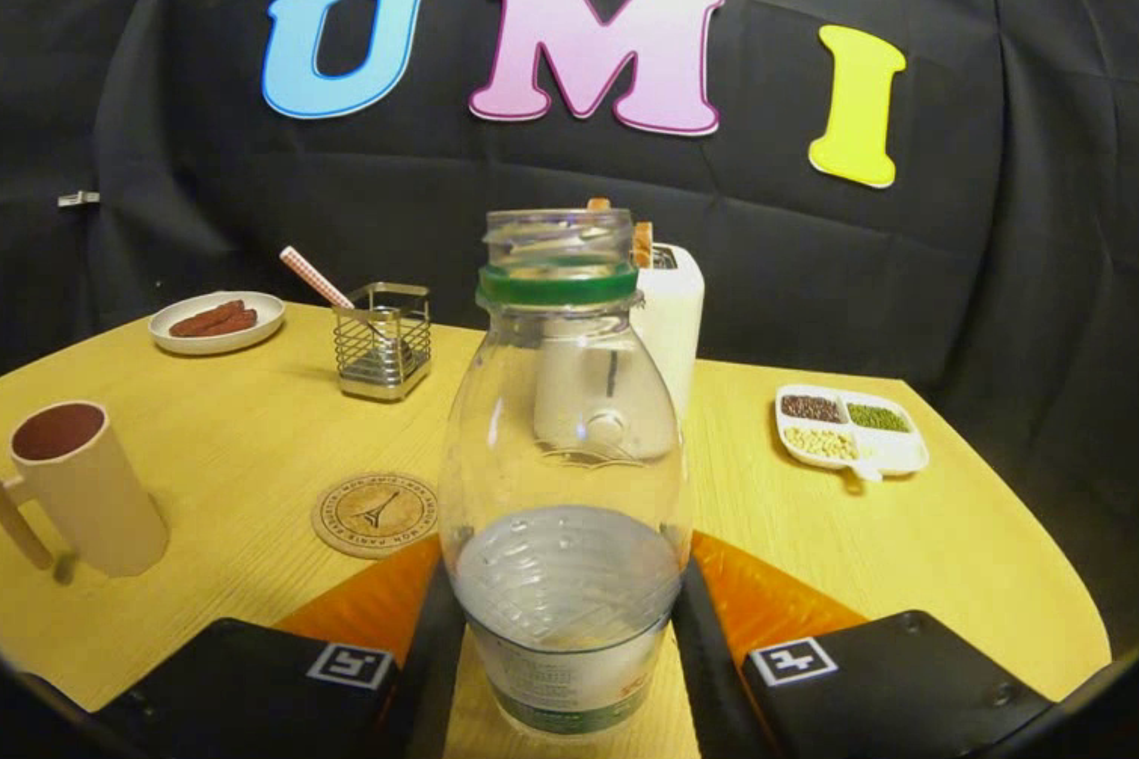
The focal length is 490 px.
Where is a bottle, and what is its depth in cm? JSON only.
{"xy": [561, 482], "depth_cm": 9.1}
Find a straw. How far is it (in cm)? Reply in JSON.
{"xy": [293, 260], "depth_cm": 38.3}
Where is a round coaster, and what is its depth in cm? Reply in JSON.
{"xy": [373, 512], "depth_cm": 29.0}
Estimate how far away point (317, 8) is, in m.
0.59
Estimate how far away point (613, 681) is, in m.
0.10
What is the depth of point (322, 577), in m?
0.22
